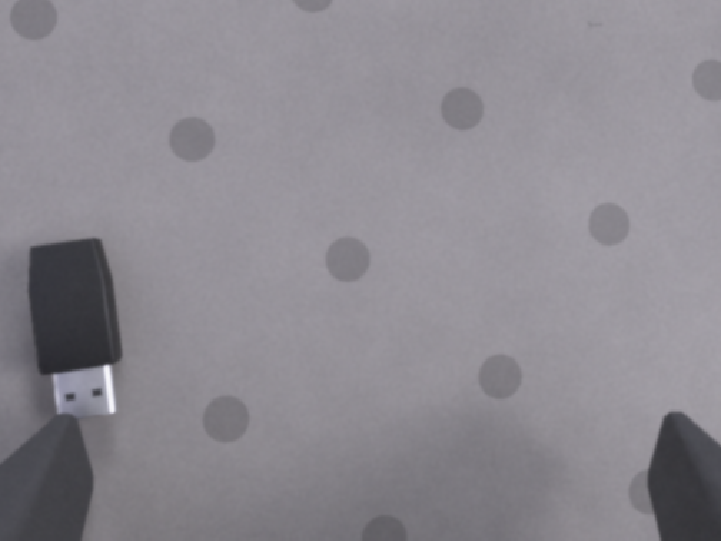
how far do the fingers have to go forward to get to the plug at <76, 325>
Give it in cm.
Along the gripper's pointing direction, the plug at <76, 325> lies ahead of the fingertips by 1.0 centimetres.
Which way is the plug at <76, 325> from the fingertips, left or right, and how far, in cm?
Compared with the fingertips, the plug at <76, 325> sits off to the side by 4.1 centimetres left.
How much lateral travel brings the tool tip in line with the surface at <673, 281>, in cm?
The left-right offset of the surface at <673, 281> with respect to the end effector is 4.8 centimetres right.
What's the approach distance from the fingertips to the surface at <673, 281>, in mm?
Measured along the approach axis, the fingertips are short of the surface at <673, 281> by 27 millimetres.
